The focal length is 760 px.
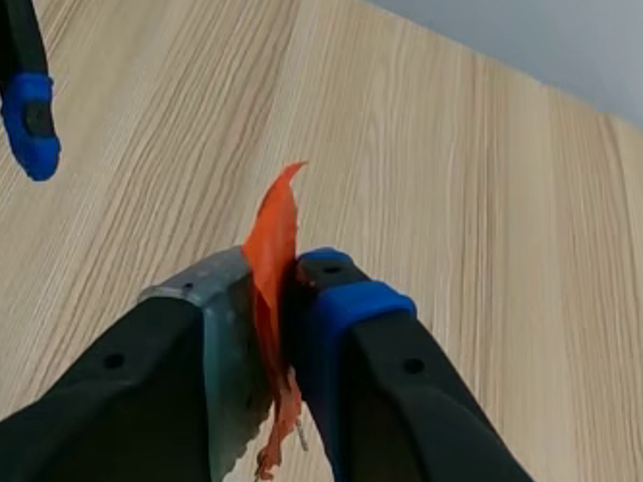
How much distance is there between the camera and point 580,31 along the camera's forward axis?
711 mm

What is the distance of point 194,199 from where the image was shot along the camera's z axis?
47.9cm

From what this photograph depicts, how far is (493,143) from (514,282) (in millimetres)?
137

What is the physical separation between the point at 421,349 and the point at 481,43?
748mm

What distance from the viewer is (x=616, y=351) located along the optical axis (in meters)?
0.530

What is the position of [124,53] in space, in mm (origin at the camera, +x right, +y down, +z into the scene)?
(-135, -129, 528)

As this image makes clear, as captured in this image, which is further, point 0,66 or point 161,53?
point 161,53

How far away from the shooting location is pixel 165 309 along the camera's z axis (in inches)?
4.01

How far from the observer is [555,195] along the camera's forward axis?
604 mm

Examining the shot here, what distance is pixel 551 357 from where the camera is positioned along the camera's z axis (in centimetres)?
50.5

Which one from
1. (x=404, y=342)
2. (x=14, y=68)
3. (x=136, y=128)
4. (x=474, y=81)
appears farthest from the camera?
(x=474, y=81)

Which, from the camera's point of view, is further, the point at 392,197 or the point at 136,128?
the point at 392,197

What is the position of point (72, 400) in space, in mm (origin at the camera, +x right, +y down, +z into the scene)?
(-26, 17, 80)

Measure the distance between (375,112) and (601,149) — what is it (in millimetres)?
224

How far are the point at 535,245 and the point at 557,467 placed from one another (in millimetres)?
175

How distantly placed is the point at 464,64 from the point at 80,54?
32.5cm

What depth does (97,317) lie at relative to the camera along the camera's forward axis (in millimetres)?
412

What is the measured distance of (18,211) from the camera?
1.417ft

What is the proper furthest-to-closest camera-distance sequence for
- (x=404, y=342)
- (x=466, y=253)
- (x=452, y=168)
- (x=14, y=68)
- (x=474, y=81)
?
(x=474, y=81), (x=452, y=168), (x=466, y=253), (x=14, y=68), (x=404, y=342)

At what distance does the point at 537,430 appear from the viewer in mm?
466

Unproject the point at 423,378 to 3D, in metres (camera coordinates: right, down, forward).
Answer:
(0.012, 0.016, 0.088)

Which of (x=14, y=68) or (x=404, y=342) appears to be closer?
(x=404, y=342)

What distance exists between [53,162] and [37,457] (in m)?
0.179
